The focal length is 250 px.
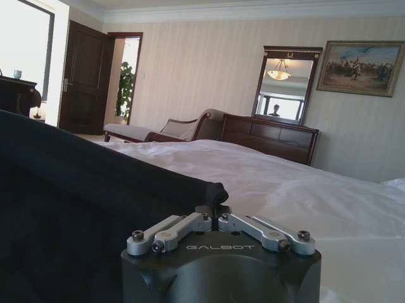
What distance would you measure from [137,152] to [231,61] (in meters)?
3.24

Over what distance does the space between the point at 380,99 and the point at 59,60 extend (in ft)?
16.43

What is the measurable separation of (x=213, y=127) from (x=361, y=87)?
182.1 cm

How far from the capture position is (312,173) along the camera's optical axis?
1.07 m

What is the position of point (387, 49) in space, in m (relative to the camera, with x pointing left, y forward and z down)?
(-2.108, 2.743, -1.172)

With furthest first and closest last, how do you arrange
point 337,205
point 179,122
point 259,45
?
point 179,122 → point 259,45 → point 337,205

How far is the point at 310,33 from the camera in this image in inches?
123.42

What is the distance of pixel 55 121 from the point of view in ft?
14.81

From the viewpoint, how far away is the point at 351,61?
2.91 metres

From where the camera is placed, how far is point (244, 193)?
0.56 metres

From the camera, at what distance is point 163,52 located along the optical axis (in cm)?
430.3

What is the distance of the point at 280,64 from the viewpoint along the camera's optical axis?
3.27 meters

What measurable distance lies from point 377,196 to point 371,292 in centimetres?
61.0

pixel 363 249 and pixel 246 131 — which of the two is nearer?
pixel 363 249

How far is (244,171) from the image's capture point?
81.1cm

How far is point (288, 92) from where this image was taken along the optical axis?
324.0 cm

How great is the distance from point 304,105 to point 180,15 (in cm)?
254.7

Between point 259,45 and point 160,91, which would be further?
point 160,91

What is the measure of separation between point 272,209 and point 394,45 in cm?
326.7

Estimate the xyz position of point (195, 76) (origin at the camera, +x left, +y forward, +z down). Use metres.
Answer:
(0.067, 3.994, -1.242)

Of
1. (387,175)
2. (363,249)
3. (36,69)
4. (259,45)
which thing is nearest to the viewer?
(363,249)

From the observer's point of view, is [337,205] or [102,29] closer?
[337,205]

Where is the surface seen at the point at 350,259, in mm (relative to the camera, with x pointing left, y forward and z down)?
(-211, 343, 148)
